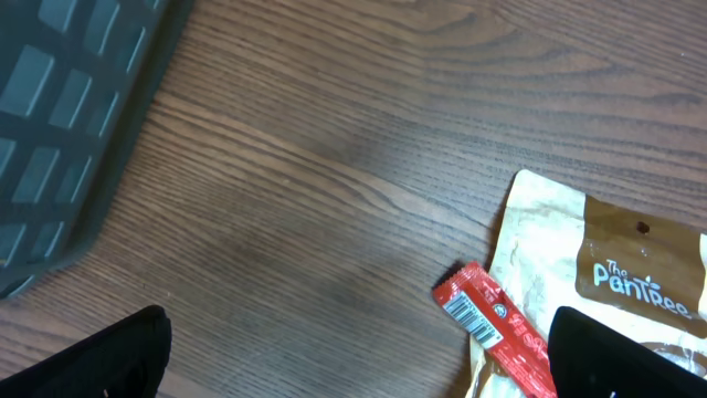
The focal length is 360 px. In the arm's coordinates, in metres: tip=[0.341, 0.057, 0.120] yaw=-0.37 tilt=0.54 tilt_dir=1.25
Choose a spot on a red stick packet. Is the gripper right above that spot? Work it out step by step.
Red stick packet: pixel (470, 296)
Going straight down, the gripper lands at: (359, 271)
Error right in the image ≈ 0.064 m
Error up in the image ≈ -0.013 m
Image right, in the arm's axes = (cos(yaw), sin(yaw)) = (cos(-0.37), sin(-0.37)) = (0.932, -0.362)
Image up, in the arm's axes = (-sin(yaw), cos(yaw)) = (0.362, 0.932)
Move = error right × image right + error up × image up = 0.064 × (0.932, -0.362) + (-0.013) × (0.362, 0.932) = (0.055, -0.035) m
New position = tip + move = (0.341, 0.057) + (0.055, -0.035) = (0.396, 0.022) m
Distance to move = √(0.055² + (-0.035)²) = 0.065 m
Lined up (within 0.02 m)? 0.065 ≥ 0.02, so no
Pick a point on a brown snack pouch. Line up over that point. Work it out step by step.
Brown snack pouch: pixel (608, 260)
Going straight down, the gripper lands at: (359, 271)
Error right in the image ≈ 0.140 m
Error up in the image ≈ 0.009 m
Image right, in the arm's axes = (cos(yaw), sin(yaw)) = (cos(-0.37), sin(-0.37)) = (0.932, -0.362)
Image up, in the arm's axes = (-sin(yaw), cos(yaw)) = (0.362, 0.932)
Move = error right × image right + error up × image up = 0.140 × (0.932, -0.362) + 0.009 × (0.362, 0.932) = (0.134, -0.042) m
New position = tip + move = (0.341, 0.057) + (0.134, -0.042) = (0.475, 0.015) m
Distance to move = √(0.134² + (-0.042)²) = 0.140 m
Already lined up (within 0.02 m)? 0.140 ≥ 0.02, so no
